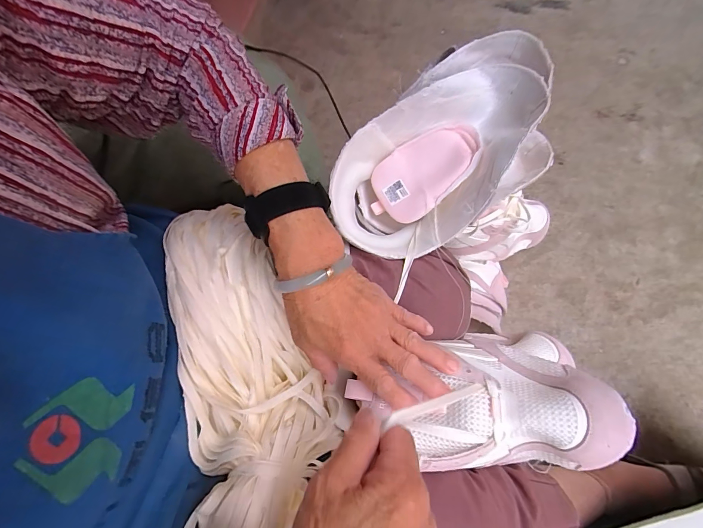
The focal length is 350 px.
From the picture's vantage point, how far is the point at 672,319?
2.272 ft

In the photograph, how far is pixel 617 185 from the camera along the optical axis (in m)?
0.807

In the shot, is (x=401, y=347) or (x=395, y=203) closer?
(x=401, y=347)

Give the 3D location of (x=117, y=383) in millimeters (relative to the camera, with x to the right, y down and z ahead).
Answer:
(-157, 80, 235)

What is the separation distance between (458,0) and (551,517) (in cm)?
130.9

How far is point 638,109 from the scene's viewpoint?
898mm

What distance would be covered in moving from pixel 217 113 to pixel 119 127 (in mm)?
93

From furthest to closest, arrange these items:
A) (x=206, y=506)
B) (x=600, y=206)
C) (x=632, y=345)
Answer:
(x=600, y=206) > (x=632, y=345) > (x=206, y=506)

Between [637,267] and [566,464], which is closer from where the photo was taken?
[566,464]

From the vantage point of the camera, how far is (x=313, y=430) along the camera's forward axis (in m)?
0.310

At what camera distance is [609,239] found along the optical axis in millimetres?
757

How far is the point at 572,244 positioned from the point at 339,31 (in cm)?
91.7

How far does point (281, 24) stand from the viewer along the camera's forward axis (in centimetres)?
114.3

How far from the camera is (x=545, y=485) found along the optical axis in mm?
410

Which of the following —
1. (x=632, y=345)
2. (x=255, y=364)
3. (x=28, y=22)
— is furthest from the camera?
(x=632, y=345)

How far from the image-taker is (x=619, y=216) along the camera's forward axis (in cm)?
77.4

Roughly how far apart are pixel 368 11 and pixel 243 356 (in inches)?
49.18

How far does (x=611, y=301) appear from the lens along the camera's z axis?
0.714m

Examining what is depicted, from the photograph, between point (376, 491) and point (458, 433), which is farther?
point (458, 433)

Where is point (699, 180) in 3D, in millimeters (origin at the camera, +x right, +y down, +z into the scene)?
(808, -195, 811)

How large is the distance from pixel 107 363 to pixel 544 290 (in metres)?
0.757

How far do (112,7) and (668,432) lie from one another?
3.002 ft

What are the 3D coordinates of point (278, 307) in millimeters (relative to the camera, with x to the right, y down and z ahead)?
(-68, 41, 329)
